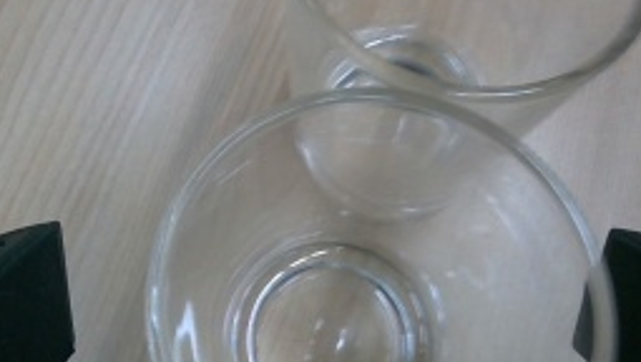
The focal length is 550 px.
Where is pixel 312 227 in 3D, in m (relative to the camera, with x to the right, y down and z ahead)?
(-0.003, 0.015, 0.171)

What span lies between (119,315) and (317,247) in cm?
6.5

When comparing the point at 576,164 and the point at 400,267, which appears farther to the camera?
the point at 576,164

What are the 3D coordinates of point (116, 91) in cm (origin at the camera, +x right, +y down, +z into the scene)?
(-7.2, -3.1, 18.9)

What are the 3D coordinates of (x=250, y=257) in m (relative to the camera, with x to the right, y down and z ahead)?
(-0.022, 0.024, 0.166)

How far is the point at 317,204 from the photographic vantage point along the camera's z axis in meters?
0.17

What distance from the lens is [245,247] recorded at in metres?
0.17

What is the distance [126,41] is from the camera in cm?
19.6

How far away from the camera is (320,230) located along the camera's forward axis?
17.1 cm

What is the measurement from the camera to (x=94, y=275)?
0.17 metres

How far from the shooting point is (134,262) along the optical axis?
0.553 ft

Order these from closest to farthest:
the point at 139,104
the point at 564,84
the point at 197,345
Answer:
the point at 564,84 < the point at 197,345 < the point at 139,104

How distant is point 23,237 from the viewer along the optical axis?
7.7cm

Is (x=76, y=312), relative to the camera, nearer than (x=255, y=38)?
Yes

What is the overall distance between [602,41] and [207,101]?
0.12 metres

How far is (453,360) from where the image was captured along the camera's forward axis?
16.1cm

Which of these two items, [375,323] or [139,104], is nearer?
[375,323]

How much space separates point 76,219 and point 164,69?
0.201 ft

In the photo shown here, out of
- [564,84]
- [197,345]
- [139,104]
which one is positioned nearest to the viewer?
[564,84]

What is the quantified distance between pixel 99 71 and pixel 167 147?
3.9cm

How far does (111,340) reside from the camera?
0.16m

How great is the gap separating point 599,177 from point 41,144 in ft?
0.62

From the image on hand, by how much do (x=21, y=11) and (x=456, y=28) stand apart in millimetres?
158
